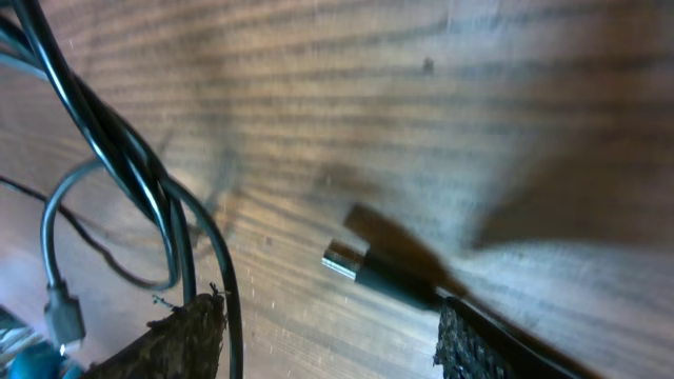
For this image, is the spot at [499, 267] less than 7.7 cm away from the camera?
no

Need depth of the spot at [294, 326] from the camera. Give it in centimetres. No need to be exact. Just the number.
17

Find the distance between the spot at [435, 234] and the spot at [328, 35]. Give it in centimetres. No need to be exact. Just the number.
7

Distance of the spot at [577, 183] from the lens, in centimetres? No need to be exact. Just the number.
8

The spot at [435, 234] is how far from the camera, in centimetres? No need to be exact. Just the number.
11

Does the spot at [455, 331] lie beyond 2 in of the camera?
yes

